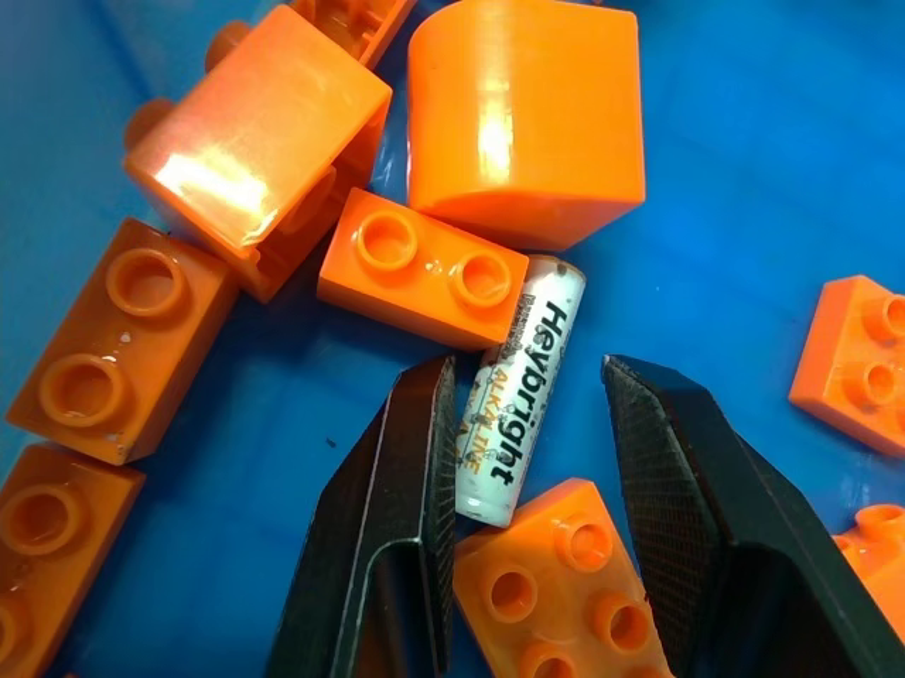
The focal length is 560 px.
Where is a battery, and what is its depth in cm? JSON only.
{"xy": [516, 389], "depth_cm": 10.1}
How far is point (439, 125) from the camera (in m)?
0.089
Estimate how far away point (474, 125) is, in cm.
8.6
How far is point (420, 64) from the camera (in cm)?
9.2
